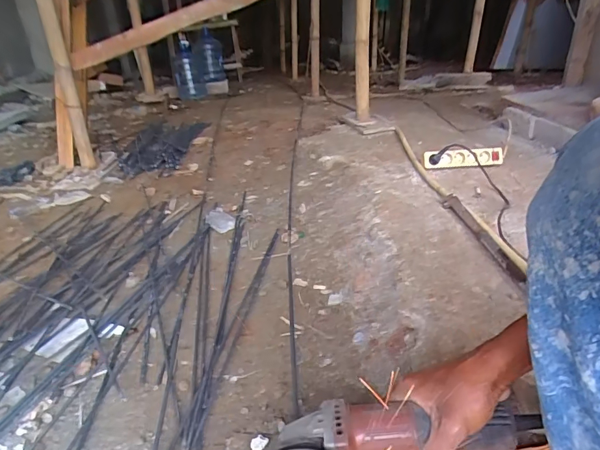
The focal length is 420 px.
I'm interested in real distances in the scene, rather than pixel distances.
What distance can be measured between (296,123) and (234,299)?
138.1 centimetres

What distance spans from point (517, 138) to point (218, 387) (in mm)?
1500

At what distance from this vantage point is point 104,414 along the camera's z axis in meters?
0.680

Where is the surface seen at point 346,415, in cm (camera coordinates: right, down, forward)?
(5.0, 20.4, 44.9)

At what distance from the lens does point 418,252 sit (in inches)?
36.37

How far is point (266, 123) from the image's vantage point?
232.5cm

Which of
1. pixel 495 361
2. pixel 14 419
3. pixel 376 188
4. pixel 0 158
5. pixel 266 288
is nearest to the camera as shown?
pixel 495 361

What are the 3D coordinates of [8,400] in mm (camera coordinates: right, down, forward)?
(-497, 299, 713)

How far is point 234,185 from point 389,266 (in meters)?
0.825

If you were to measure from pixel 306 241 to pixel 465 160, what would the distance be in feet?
2.122

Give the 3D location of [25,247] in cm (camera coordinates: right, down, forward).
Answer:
(-76.8, 6.2, 117.0)

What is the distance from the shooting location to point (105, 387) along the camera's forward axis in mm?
691

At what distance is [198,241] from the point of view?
1.151 m

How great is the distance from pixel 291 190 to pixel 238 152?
52.3 centimetres

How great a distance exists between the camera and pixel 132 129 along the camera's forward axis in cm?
259.7

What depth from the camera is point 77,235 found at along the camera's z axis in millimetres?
1245

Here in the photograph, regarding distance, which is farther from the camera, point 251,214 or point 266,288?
point 251,214

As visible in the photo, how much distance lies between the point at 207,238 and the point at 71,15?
0.993m

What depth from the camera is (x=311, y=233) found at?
116.4 centimetres

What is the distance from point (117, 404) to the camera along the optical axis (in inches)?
27.35

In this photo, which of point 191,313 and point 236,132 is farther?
point 236,132

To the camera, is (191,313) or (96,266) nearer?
(191,313)

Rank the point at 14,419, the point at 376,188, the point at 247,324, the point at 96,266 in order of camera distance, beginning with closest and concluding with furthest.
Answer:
the point at 14,419 < the point at 247,324 < the point at 96,266 < the point at 376,188
